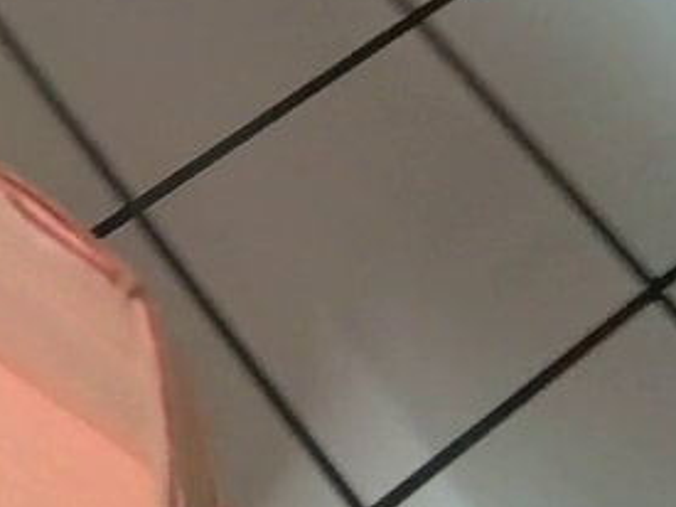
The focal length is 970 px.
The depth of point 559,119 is 29cm.
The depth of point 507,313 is 27cm.
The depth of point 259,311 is 26cm.
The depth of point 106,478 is 22cm.
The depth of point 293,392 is 25cm.
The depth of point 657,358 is 27cm.
